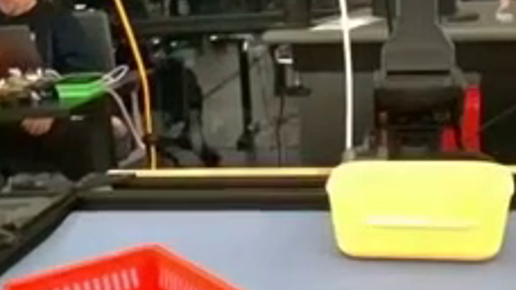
The real-world length of the yellow bin at (419, 209) comes to approximately 143 millimeters.
The depth of the red slotted plastic basket is 526 millimeters.
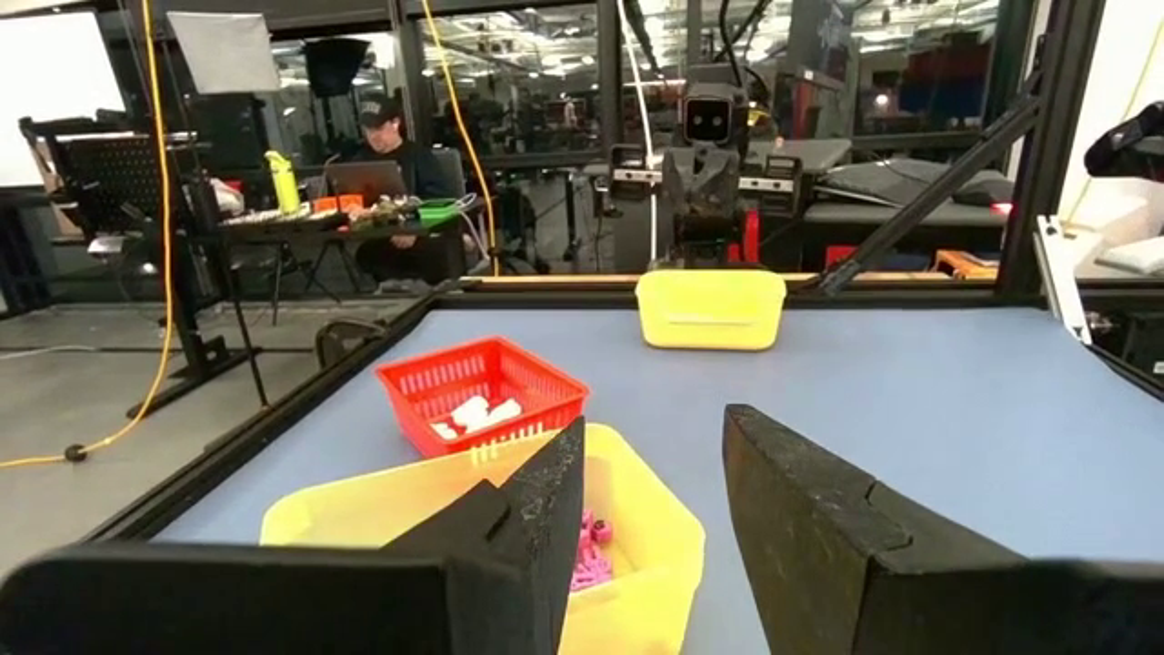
The depth of the red slotted plastic basket is 526 millimeters.
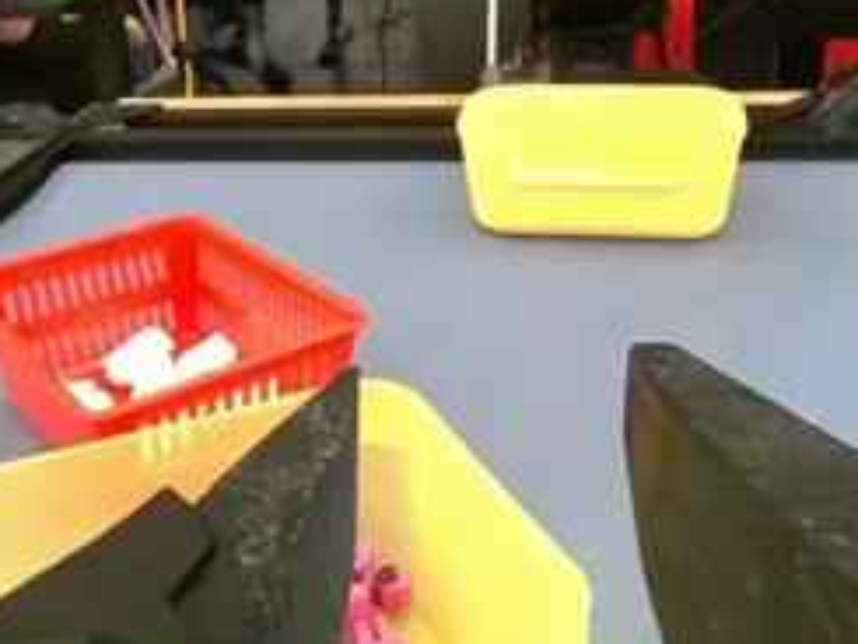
The depth of the yellow bin at (600, 159) is 647 millimeters.
